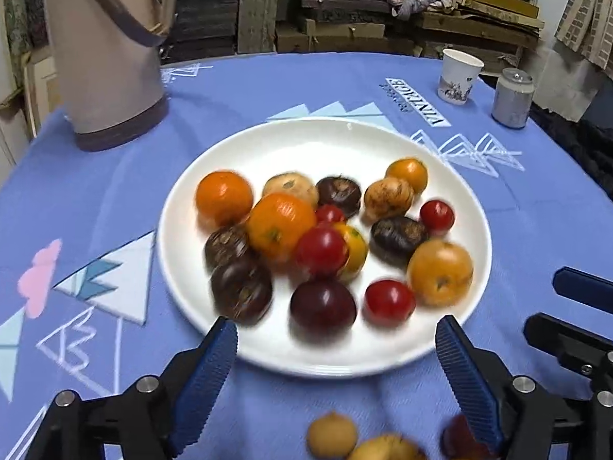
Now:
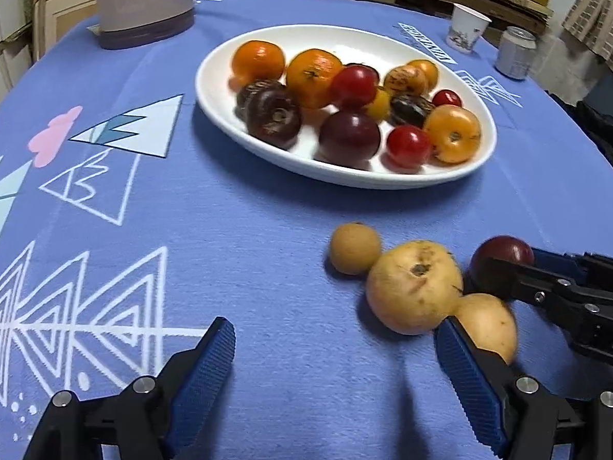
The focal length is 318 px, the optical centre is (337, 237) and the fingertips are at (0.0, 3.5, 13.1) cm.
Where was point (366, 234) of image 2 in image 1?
[340, 428]
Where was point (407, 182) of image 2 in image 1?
[382, 370]
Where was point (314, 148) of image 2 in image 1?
[289, 316]
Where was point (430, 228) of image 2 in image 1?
[411, 392]
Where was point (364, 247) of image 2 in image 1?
[340, 440]
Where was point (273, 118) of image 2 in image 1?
[239, 298]
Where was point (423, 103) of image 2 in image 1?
[409, 226]
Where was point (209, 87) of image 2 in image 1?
[174, 238]
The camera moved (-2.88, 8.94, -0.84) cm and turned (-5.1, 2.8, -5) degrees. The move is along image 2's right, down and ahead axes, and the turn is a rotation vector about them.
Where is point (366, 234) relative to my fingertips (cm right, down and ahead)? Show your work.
In image 1: (340, 428)
Lens distortion: too large to triangulate
Depth by eye ≈ 16.0 cm
Right of the camera = (x - centre x) * depth / focal length = (366 - 337) * 16.0 / 318 = 1.5 cm
Down from the camera = (y - centre y) * depth / focal length = (234 - 237) * 16.0 / 318 = -0.2 cm
Offset = (right, down, depth) - fingertips = (1.5, -0.2, 16.0) - (0.0, 3.5, 13.1) = (1.5, -3.7, 2.9) cm
Would closing now pinch that exact spot? no
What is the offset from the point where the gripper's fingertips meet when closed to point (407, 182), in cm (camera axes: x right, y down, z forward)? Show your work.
In image 1: (382, 370)
Lens distortion: small
Corrected for the turn = (382, 370) rotated by (5.1, -2.8, 5) degrees = (355, 340)
Parallax in y = 340 - 182 = 158 px
Pixels from centre = 340 - 237 = 103 px
Depth = (focal length * move down - pixels from centre * move ahead) / parallax = (318 * 8.94 - 103 * (-0.84)) / 158 = (2842.92 - (-86.52)) / 158 = 2929.44 / 158 = 18.5 cm
Right of the camera ≈ 4.2 cm
Down from the camera ≈ -3.3 cm
Offset = (right, down, depth) - fingertips = (4.2, -3.3, 18.5) - (0.0, 3.5, 13.1) = (4.2, -6.8, 5.4) cm
Would closing now pinch that exact spot? no
